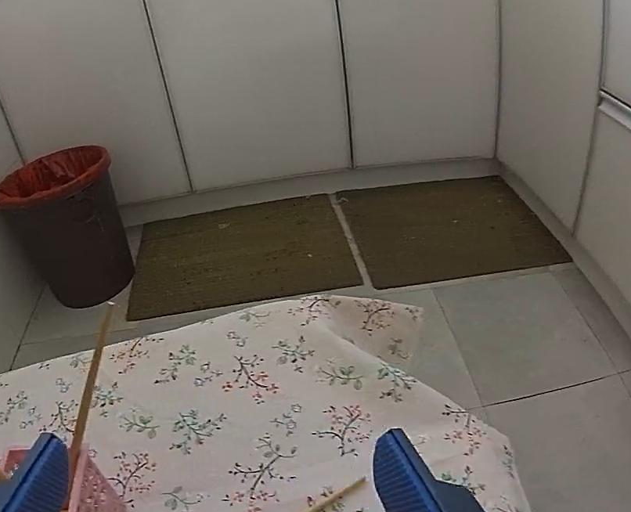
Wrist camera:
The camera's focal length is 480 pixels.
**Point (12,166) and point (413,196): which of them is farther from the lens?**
point (413,196)

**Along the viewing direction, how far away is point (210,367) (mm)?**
472 millimetres

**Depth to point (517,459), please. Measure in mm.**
645 millimetres

